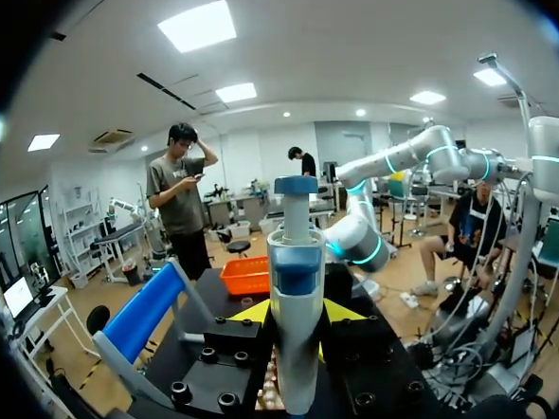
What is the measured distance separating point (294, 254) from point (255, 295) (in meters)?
0.694

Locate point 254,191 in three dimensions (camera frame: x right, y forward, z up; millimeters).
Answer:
(-540, 4310, 379)

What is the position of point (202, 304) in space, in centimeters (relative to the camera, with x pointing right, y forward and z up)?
(-20.1, 44.4, -23.6)

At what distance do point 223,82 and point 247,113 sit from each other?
1421 mm

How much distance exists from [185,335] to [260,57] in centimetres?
262.6

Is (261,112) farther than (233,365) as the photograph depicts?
Yes

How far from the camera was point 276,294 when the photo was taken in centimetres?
8.4

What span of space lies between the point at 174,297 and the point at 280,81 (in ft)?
10.610

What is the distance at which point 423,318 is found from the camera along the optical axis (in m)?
1.133

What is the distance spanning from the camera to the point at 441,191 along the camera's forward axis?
267.1cm

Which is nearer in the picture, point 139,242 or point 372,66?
point 372,66

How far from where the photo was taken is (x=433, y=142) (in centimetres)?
48.3

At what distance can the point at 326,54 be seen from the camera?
1.911 metres

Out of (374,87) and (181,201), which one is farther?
(374,87)

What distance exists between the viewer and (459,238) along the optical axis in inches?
47.94

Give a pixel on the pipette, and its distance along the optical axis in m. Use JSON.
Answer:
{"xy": [295, 302], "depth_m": 0.081}

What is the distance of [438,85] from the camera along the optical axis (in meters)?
2.199

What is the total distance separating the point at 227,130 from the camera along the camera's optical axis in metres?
4.977
